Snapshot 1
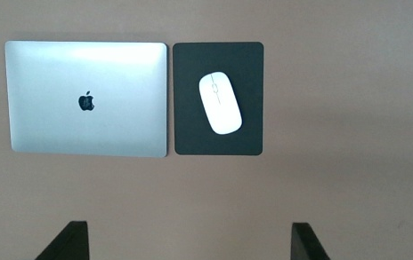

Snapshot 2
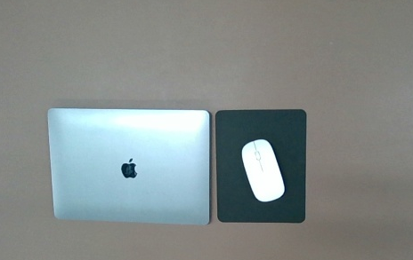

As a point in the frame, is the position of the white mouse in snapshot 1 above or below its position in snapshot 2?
above
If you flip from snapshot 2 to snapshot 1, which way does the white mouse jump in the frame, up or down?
up
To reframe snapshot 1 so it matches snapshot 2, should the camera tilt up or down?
up
